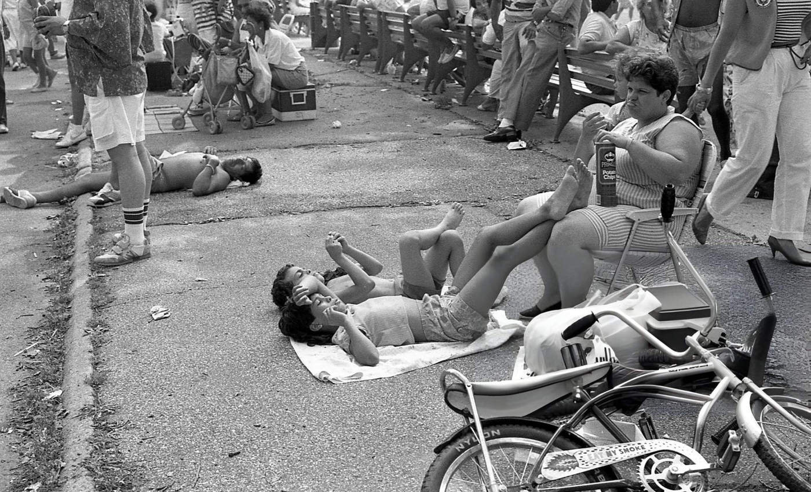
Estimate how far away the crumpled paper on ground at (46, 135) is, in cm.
976.6
